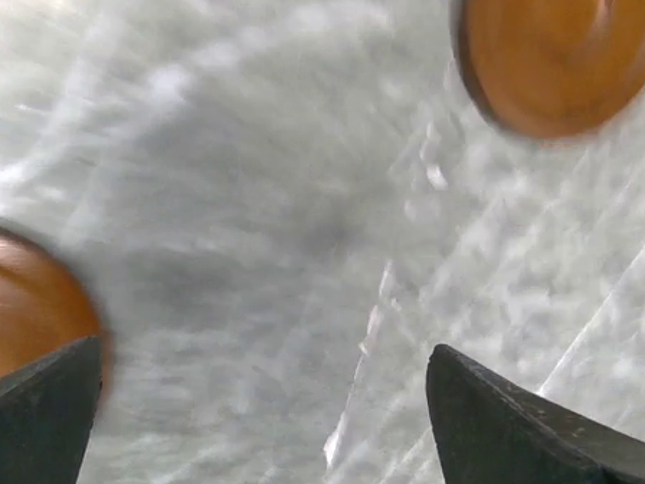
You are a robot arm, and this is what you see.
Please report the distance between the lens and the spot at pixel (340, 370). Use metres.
0.265 metres

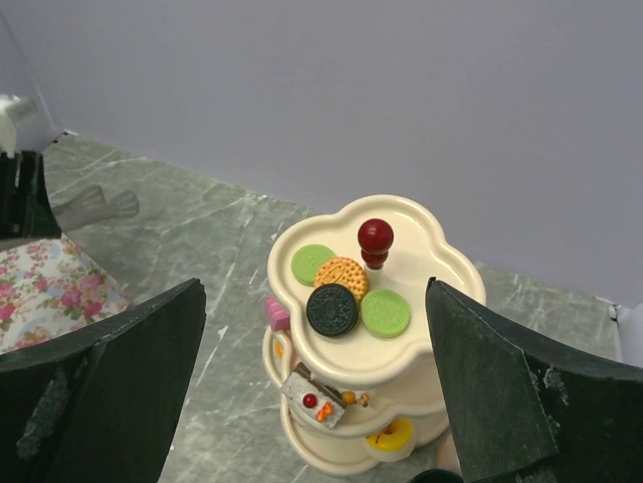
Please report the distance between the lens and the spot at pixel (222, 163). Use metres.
0.762 metres

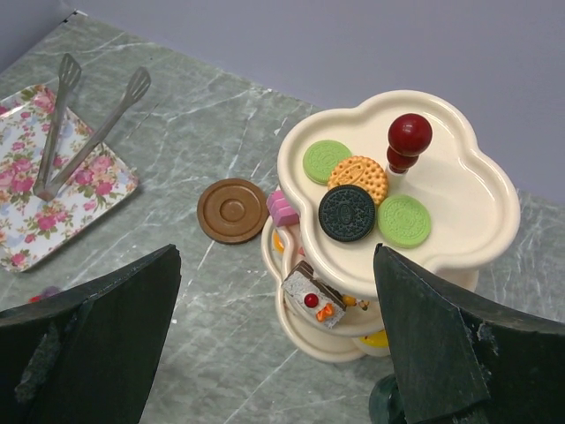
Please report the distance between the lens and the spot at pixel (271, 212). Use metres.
0.393 metres

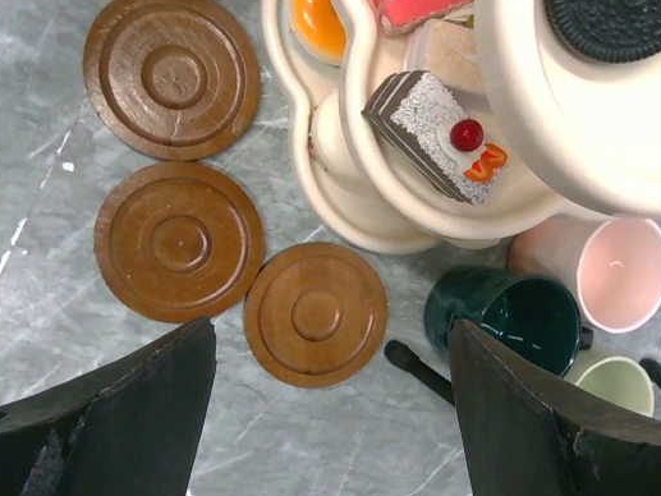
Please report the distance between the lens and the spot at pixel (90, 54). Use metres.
0.320 metres

